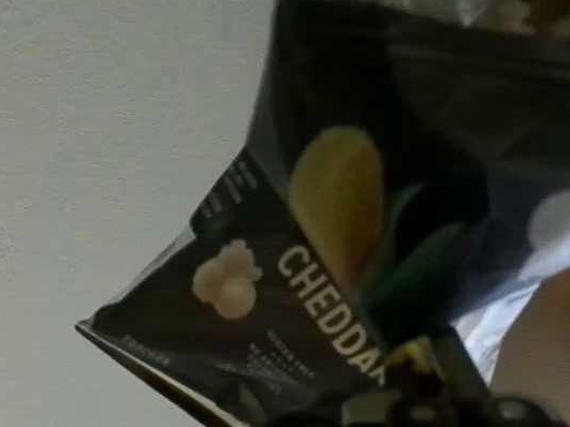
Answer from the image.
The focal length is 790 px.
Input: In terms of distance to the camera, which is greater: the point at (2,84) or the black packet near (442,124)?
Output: The point at (2,84).
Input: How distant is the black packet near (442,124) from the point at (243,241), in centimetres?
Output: 4.8 centimetres.
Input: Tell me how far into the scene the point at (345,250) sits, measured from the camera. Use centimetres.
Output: 14.2 centimetres.
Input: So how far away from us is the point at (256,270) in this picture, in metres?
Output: 0.157 metres.
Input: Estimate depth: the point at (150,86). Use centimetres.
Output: 70.9 centimetres.
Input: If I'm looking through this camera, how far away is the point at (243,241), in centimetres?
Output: 15.7 centimetres.
